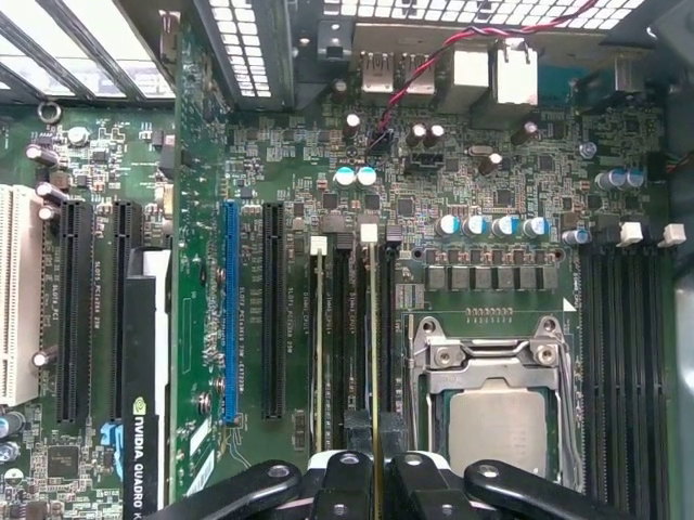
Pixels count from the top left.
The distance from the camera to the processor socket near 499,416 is 18 centimeters.
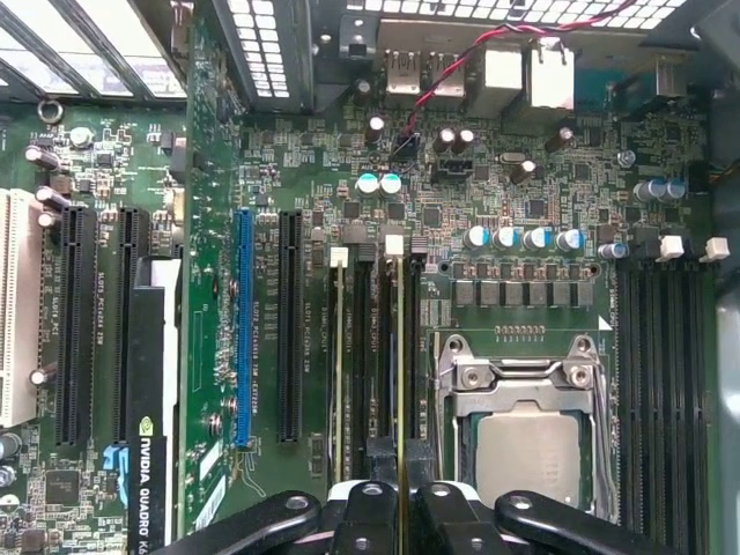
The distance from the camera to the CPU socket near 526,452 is 18 centimeters.
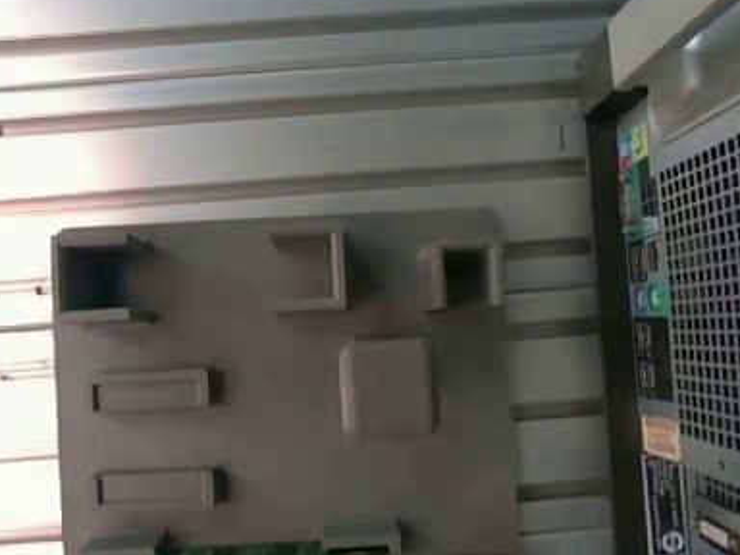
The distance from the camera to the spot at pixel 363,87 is 38 centimeters.
